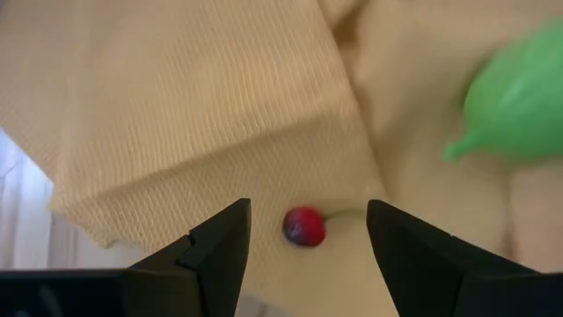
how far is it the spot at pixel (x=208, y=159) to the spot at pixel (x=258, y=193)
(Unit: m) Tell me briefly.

Best guess: 0.037 m.

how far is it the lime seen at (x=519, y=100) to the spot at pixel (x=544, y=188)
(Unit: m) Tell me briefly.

Best guess: 0.062 m.

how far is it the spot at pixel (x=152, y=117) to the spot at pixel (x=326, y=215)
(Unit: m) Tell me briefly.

Best guess: 0.122 m.

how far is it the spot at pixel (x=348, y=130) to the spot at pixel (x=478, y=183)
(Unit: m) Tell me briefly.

Best guess: 0.078 m.

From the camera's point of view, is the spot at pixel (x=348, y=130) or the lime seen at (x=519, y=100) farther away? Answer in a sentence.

It's the spot at pixel (x=348, y=130).

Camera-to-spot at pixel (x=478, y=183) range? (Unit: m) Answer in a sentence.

That's 0.156 m.

